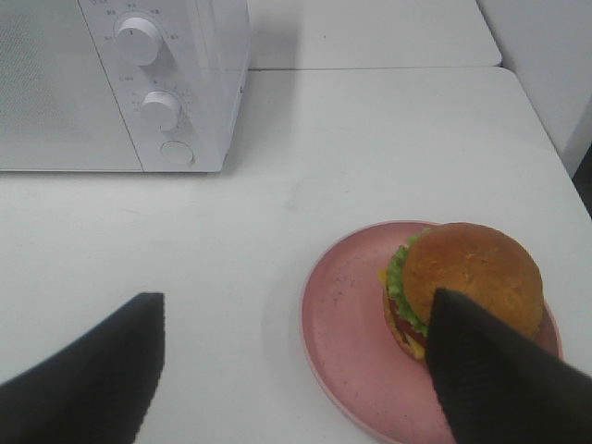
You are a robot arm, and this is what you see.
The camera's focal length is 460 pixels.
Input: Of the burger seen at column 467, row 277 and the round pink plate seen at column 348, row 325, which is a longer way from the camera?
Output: The round pink plate
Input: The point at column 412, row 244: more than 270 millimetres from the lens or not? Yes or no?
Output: Yes
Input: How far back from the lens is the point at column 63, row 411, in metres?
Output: About 0.070 metres
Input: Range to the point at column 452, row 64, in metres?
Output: About 0.701 metres
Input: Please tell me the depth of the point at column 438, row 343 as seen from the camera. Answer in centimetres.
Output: About 11.3 centimetres
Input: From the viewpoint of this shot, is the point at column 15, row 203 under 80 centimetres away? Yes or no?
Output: Yes
